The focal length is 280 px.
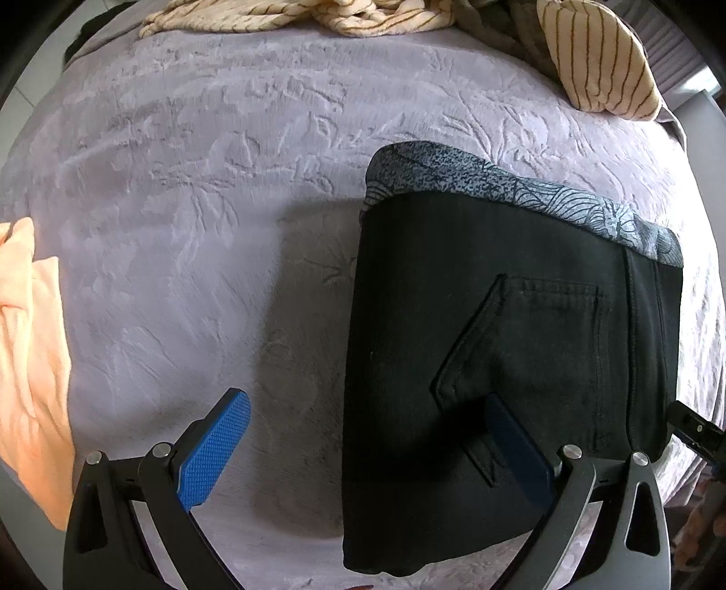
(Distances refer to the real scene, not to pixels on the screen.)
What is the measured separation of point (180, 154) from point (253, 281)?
11.2 cm

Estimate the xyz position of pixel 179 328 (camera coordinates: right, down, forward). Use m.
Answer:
(-0.102, 0.011, 0.130)

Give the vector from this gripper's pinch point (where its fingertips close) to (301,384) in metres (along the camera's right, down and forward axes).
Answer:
(-0.032, 0.003, 0.005)

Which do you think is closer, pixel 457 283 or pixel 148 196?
pixel 457 283

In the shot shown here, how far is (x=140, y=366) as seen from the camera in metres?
0.12

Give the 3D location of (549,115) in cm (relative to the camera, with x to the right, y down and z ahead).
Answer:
(17.5, -18.5, 17.6)

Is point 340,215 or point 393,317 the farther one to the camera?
point 340,215

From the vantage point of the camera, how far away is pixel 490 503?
8.8cm

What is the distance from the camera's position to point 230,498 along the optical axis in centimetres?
12.2

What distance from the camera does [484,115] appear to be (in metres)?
0.17

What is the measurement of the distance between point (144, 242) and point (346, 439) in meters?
0.16

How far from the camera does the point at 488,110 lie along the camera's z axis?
0.546 feet

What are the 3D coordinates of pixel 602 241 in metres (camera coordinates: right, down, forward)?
(0.144, -0.041, 0.122)

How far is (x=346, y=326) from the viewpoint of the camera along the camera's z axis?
141 mm

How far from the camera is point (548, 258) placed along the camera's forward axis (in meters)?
0.11

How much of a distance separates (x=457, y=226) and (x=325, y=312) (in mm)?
76

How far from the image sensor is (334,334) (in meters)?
0.14

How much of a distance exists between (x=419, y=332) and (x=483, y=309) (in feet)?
0.09

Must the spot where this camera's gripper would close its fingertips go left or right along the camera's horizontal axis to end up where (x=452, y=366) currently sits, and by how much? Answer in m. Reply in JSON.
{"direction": "right", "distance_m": 0.032}

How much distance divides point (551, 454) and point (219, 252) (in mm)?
172

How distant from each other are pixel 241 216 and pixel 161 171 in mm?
82

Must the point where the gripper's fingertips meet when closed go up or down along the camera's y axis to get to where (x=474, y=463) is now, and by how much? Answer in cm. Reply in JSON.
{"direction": "down", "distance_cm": 2.5}

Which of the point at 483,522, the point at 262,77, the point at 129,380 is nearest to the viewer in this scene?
the point at 483,522

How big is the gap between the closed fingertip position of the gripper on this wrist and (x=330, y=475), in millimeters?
57

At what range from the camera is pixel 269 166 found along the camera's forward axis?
14.5 centimetres

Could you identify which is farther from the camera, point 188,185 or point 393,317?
point 188,185

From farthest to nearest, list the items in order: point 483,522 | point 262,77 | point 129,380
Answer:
1. point 262,77
2. point 129,380
3. point 483,522
